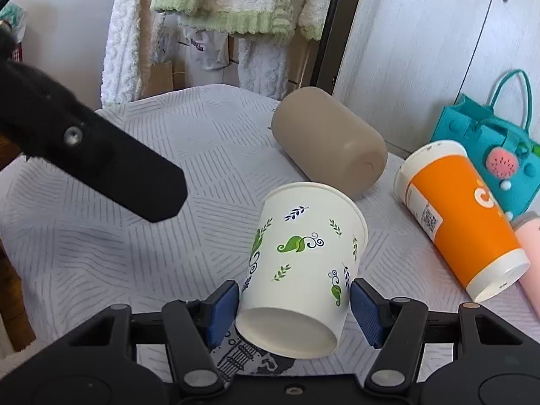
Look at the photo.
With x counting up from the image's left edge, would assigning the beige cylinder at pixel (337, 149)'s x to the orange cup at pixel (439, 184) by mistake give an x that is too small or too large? Too small
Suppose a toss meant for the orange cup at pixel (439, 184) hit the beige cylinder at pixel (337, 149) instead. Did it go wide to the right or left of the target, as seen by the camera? Left
